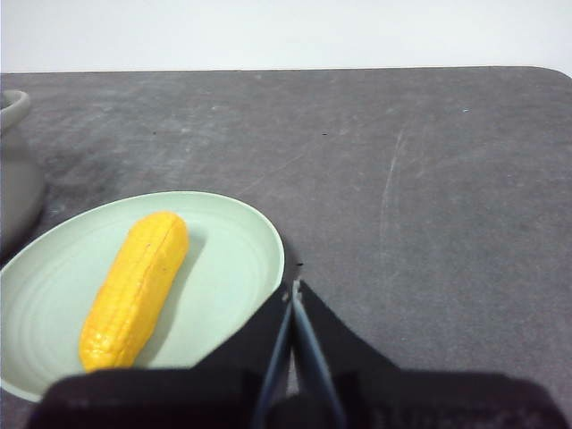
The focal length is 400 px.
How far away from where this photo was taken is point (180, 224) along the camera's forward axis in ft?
1.014

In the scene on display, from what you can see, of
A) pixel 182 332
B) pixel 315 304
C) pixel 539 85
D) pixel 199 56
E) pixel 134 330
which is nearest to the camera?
pixel 315 304

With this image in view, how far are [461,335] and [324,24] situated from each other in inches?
23.94

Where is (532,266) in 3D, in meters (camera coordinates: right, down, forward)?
(0.176, 0.039, 0.299)

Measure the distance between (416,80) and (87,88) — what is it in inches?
22.06

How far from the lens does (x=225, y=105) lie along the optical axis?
23.95 inches

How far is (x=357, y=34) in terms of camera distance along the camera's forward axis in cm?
70.7

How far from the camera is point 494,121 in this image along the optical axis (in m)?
0.513

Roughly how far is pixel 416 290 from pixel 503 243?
0.093m

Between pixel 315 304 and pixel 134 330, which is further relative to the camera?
pixel 134 330

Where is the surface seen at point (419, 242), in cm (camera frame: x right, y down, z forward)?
(10.3, 2.4, 32.7)

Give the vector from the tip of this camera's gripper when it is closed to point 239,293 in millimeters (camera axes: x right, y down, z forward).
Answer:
(-38, 31, 152)

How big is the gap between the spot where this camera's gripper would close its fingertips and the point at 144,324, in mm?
146

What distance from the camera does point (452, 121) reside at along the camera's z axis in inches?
20.55

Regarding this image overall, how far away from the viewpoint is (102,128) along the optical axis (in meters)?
0.556

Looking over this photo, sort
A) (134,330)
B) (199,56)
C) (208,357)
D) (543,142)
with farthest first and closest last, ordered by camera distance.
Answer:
1. (199,56)
2. (543,142)
3. (134,330)
4. (208,357)

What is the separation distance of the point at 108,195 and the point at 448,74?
1.852ft

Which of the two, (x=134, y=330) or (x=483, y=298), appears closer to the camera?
(x=134, y=330)

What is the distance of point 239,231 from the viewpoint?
0.334m

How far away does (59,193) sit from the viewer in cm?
41.6

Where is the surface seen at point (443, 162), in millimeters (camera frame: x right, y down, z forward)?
(162, -55, 435)

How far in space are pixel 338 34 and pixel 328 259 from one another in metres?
0.529

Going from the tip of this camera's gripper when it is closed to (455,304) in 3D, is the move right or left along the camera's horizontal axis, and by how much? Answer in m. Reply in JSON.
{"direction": "right", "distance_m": 0.110}

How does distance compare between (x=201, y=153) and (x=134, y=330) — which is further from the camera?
(x=201, y=153)

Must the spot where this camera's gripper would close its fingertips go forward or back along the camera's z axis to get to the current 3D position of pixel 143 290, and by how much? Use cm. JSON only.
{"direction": "forward", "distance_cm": 11.4}

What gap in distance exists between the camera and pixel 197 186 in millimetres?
418

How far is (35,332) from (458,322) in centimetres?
27.6
